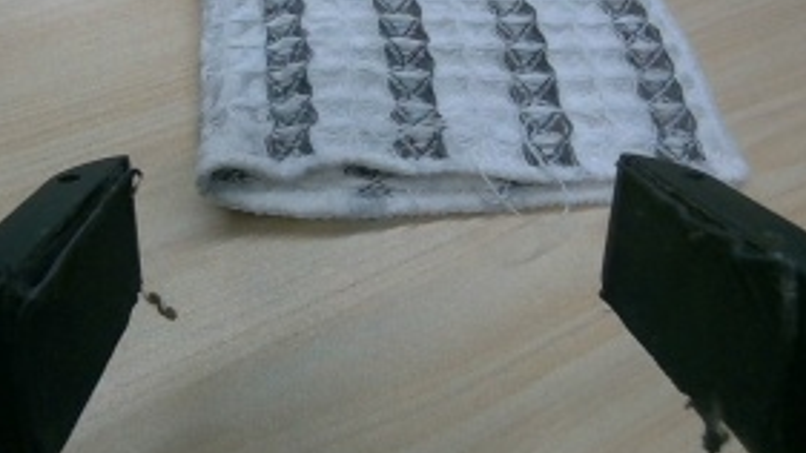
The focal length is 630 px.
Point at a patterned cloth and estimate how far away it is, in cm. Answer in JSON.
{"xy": [448, 58], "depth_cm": 17.8}
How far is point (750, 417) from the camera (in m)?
0.068
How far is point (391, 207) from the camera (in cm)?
15.1
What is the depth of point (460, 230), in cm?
15.0
